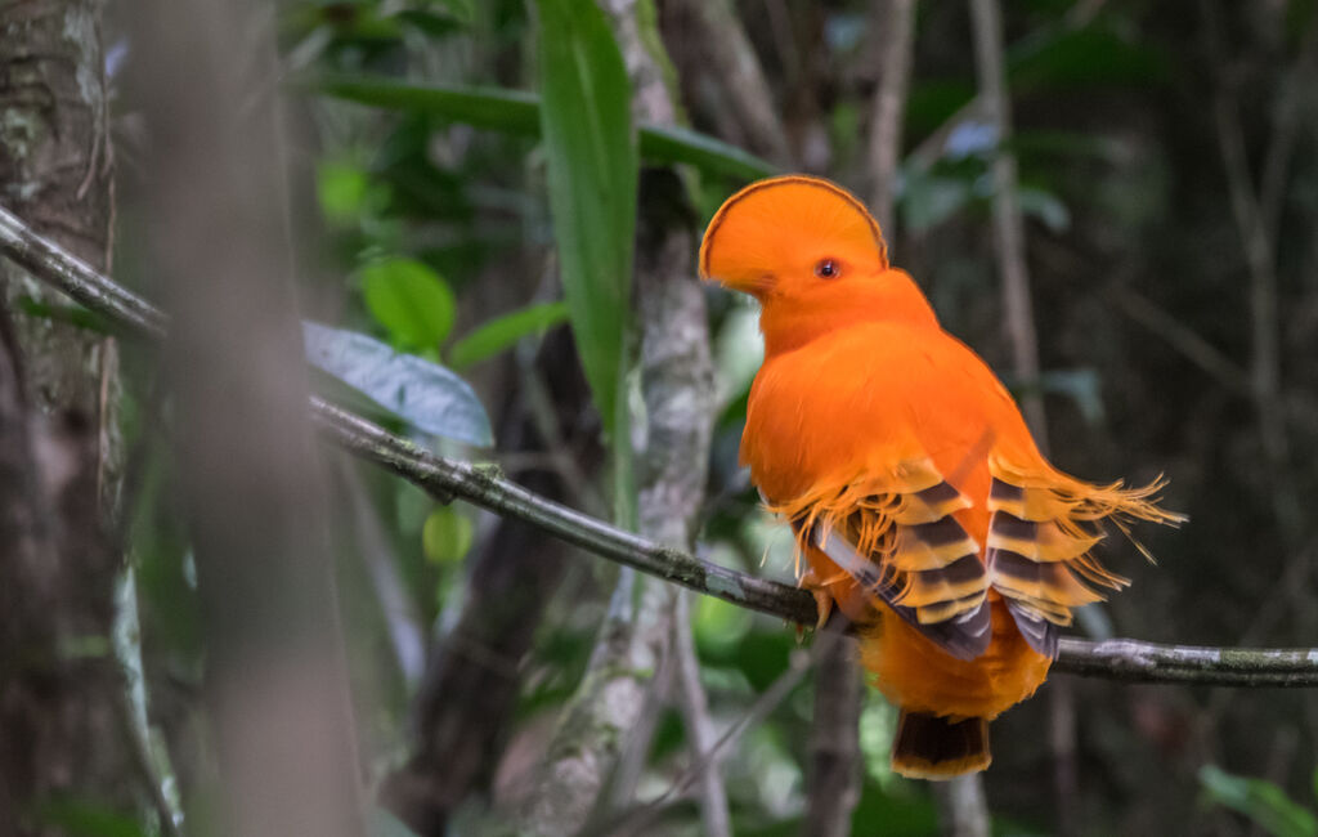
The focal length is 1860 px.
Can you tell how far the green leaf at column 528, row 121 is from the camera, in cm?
86.3 centimetres
